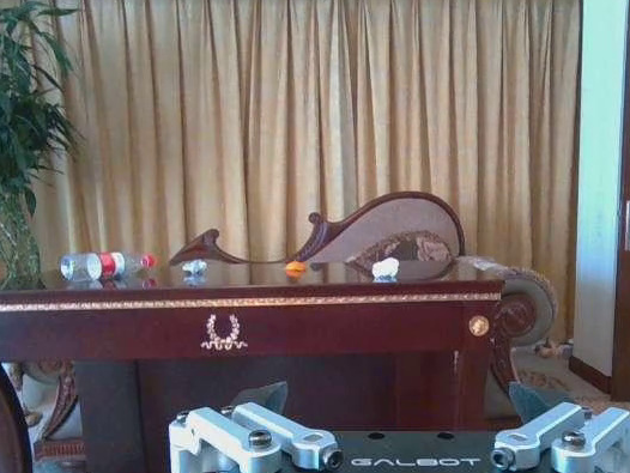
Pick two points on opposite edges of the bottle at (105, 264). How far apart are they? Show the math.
Actual size ≈ 21.7 cm
Edges: (60, 269), (154, 260)
Size in pixels = √((154 − 60)² + (269 − 260)²) = 94 px
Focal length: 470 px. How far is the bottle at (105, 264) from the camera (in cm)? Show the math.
Depth = focal length × actual size ÷ size in pixels = 470 × 21.7 ÷ 94 = 108.5 cm
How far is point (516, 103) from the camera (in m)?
3.079
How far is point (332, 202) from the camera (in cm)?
305.2
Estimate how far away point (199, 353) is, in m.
0.993
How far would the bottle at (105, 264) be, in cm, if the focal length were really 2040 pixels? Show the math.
Depth = focal length × actual size ÷ size in pixels = 2040 × 21.7 ÷ 94 = 470.9 cm
